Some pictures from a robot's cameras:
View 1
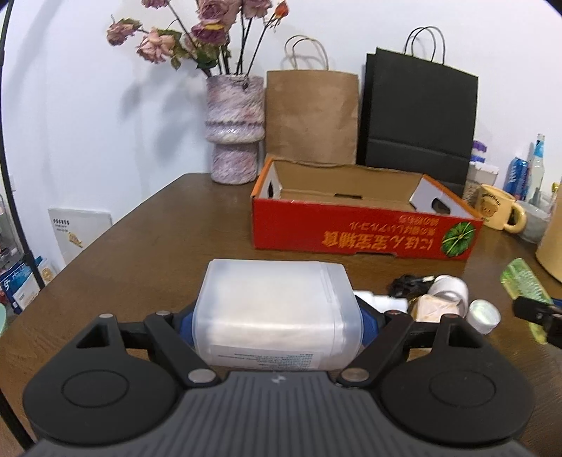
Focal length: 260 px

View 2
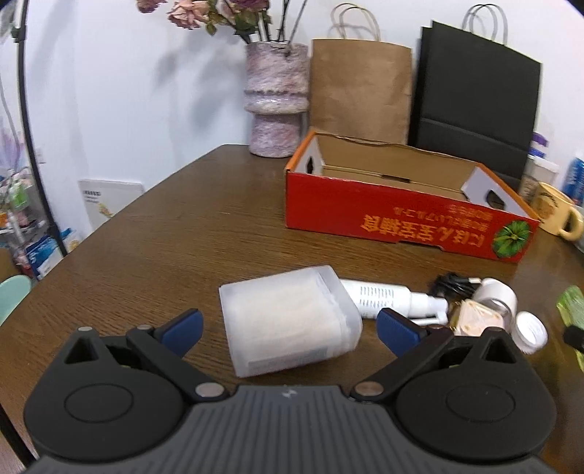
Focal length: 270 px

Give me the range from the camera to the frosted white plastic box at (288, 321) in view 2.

Roughly 162 mm from the viewpoint.

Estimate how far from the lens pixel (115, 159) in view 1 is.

Its depth is about 690 mm.

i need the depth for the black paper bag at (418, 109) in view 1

Close to 440 mm.

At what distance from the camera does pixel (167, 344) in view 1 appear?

That's 72 mm.

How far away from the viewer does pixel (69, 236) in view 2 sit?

Estimated at 1072 mm.

